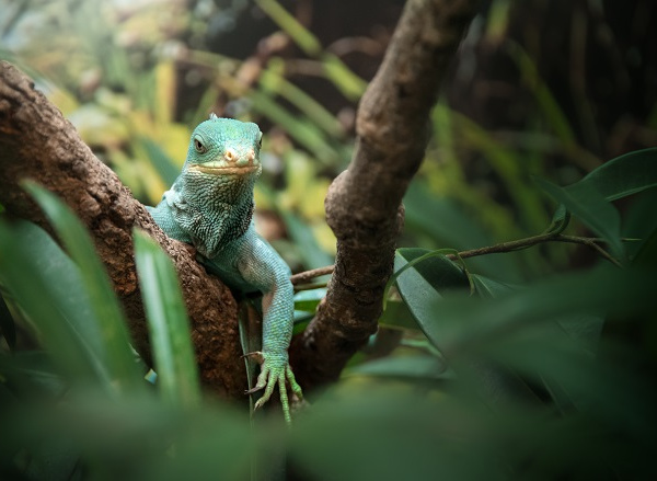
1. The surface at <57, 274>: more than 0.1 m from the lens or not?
Yes.
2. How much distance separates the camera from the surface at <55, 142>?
0.30 m.
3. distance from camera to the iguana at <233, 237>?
0.39 m.
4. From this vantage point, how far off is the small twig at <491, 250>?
0.34 m.
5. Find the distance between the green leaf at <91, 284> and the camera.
0.27 m.
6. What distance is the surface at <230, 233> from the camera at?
0.39 m.
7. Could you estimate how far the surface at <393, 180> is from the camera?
0.27 m.
